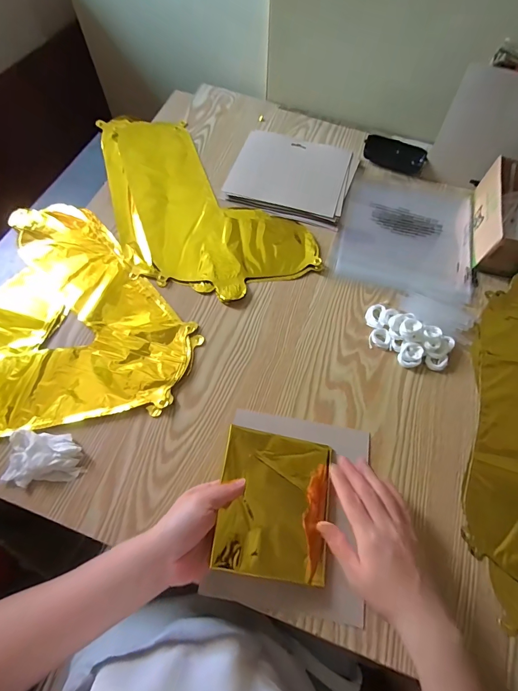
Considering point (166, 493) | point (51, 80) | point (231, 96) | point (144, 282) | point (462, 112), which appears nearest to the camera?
point (166, 493)

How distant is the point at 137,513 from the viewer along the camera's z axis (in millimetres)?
380

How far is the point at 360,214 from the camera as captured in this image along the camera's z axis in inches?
23.25

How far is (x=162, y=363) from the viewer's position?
45.4 centimetres

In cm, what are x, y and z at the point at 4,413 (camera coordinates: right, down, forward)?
(-31.4, 8.3, 42.8)

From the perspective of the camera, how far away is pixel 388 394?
0.45 meters

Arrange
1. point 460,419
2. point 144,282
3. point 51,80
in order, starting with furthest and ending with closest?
point 51,80 > point 144,282 > point 460,419

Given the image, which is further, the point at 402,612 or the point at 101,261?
the point at 101,261

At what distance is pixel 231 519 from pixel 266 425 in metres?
0.12

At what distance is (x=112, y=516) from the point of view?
37.8 centimetres

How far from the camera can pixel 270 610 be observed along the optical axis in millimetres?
345

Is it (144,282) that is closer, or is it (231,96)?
(144,282)

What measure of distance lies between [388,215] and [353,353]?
0.28 m

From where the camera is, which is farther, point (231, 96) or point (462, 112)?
point (231, 96)

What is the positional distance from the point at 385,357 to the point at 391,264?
0.544 feet

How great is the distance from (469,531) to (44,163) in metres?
1.41

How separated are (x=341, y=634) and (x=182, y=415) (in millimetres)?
278

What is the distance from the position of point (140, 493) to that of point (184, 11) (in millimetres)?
1248

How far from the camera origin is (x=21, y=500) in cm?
38.1

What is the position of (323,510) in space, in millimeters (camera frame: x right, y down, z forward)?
(70, 180, 380)

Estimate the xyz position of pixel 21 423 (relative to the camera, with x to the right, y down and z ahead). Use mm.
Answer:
(-290, 94, 422)

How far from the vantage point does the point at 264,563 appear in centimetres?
33.9

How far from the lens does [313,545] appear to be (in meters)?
0.36
